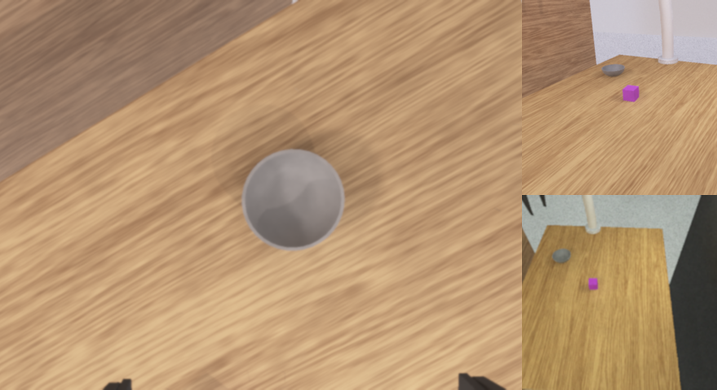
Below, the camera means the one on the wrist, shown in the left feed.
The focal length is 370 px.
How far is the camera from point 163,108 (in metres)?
0.357

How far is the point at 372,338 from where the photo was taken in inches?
15.43

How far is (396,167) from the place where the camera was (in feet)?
1.237

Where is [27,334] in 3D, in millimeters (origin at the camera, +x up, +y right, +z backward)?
(-147, -243, -369)

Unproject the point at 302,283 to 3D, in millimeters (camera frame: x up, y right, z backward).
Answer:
(-90, 41, -382)

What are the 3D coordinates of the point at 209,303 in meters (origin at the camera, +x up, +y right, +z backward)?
(-0.111, -0.053, -0.378)

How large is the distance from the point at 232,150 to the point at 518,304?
1.072ft

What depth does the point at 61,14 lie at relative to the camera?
17.78 inches

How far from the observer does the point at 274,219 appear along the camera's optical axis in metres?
0.369

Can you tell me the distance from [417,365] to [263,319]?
16.6 cm

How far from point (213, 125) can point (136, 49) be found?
1.349 feet

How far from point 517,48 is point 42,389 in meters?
0.584

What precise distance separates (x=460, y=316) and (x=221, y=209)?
0.873 ft

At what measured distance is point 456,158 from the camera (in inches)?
14.96

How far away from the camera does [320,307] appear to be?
38.6 cm

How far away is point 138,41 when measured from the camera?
0.645m

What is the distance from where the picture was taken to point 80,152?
0.356m

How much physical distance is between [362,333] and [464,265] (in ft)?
0.402
